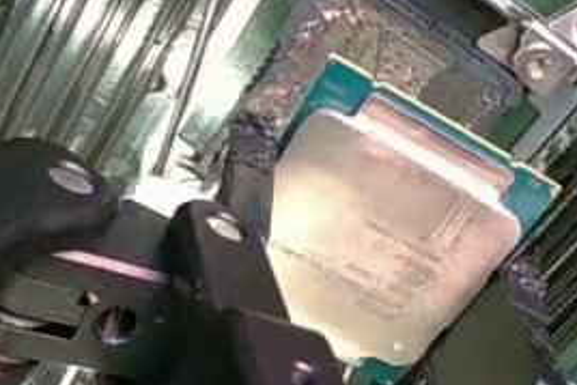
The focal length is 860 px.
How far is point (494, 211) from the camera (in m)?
0.14
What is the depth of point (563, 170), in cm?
19.7
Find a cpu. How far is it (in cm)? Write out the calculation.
Position in the image: (395, 220)
Opposite edges: (273, 163), (482, 289)
Size in pixels = √((482 - 273)² + (289 - 163)²) = 244 px
Physical size ≈ 4.3 cm
Distance from the camera = focal length · physical size / size in pixels = 860 · 4.3 / 244 = 15.2 cm
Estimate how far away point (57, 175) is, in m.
0.10
